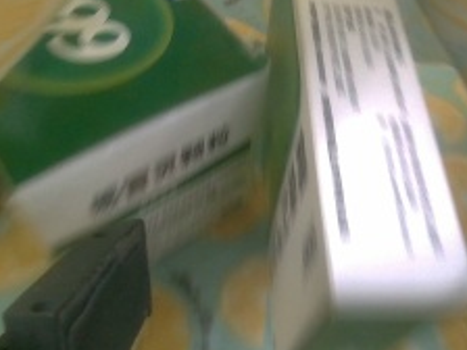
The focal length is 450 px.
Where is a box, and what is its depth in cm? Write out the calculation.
Position in the image: (119, 117)
Edge pixels: (32, 224), (224, 27)
Size in pixels = sqrt((224 - 32)^2 + (224 - 27)^2) = 275 px
True size ≈ 7.6 cm
Distance from the camera = focal length * true size / size in pixels = 450 * 7.6 / 275 = 12.4 cm
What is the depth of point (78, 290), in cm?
7.0
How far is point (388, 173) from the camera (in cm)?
9.5
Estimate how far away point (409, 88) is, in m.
0.107
